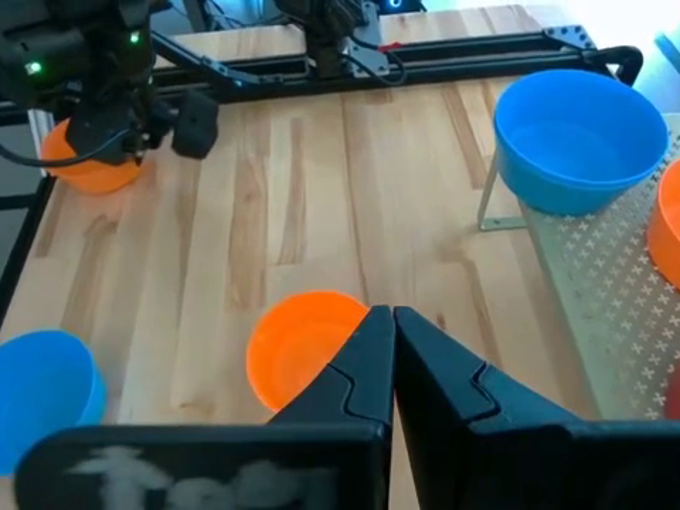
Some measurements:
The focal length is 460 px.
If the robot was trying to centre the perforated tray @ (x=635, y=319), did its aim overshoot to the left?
yes
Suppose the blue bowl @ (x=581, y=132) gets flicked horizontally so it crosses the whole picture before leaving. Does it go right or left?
left
